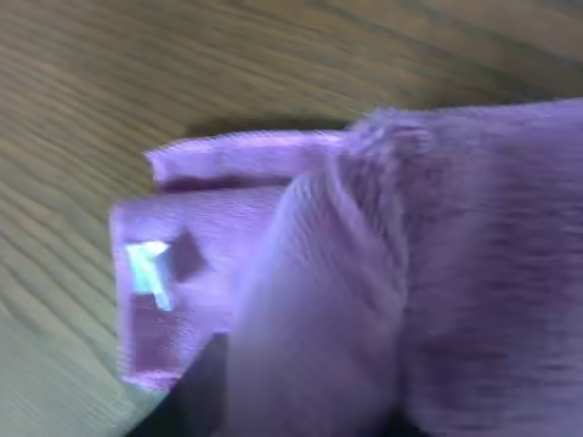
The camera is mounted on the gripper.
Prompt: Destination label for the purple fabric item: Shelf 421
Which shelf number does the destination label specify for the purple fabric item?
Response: Shelf 421

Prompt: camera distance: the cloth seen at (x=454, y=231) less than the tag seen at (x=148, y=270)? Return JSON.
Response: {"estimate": true}

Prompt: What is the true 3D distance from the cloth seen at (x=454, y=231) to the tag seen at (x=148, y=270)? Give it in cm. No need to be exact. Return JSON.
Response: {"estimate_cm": 11}

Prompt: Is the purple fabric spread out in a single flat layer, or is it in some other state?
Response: Folded over in layers

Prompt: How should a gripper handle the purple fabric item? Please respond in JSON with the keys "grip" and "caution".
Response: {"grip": "Pinch the soft fabric gently but firmly near an edge", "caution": "Avoid pulling on the small pale tag"}

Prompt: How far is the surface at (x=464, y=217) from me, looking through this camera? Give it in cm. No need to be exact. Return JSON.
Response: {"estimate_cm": 12}

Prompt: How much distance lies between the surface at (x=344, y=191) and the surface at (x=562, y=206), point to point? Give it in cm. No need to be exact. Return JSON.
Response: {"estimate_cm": 7}

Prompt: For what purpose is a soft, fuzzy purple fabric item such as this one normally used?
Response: It is normally used for drying or wiping things.

